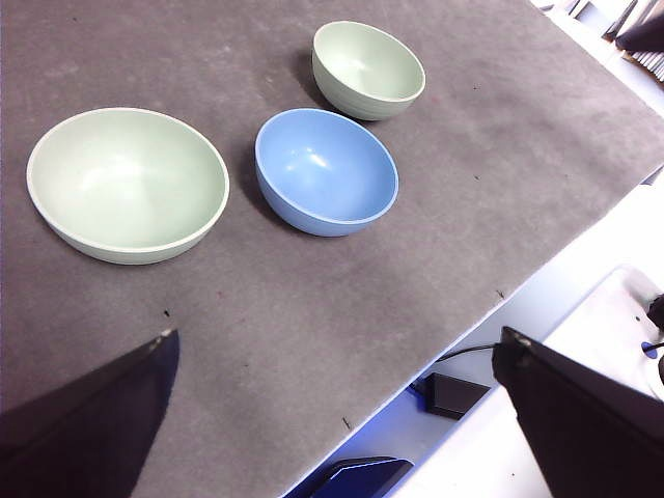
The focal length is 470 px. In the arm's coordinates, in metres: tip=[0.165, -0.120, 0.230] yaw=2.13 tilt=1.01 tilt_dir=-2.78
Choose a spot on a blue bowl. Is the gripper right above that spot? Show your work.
Blue bowl: pixel (328, 178)
Going straight down, the gripper lands at: (235, 487)
Gap right in the image ≈ 0.057 m
Gap up in the image ≈ 0.287 m
Image right, in the arm's axes = (cos(yaw), sin(yaw)) = (cos(2.13), sin(2.13)) = (-0.531, 0.848)
Image up, in the arm's axes = (-sin(yaw), cos(yaw)) = (-0.848, -0.531)
Move = gap right × image right + gap up × image up = 0.057 × (-0.531, 0.848) + 0.287 × (-0.848, -0.531) = (-0.274, -0.104) m
New position = tip + move = (0.165, -0.120) + (-0.274, -0.104) = (-0.109, -0.224) m
Distance to move = √((-0.274)² + (-0.104)²) = 0.293 m
Lined up (within 0.02 m)? 0.293 ≥ 0.02, so no
